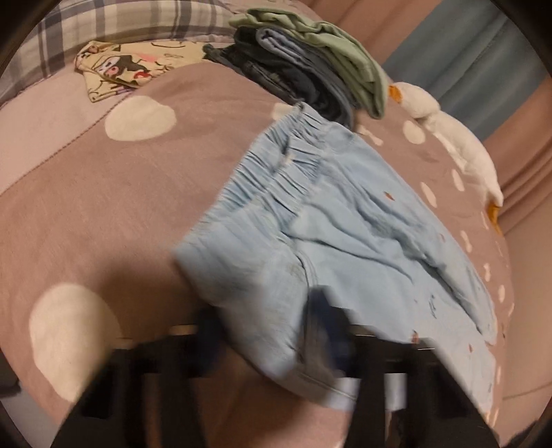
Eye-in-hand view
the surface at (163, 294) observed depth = 0.105 m
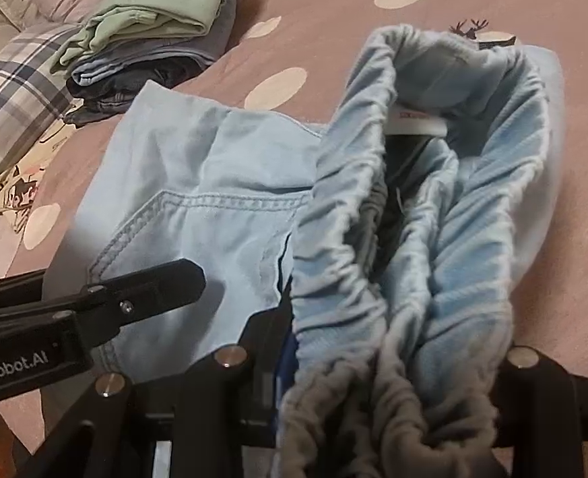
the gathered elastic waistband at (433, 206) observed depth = 0.096 m
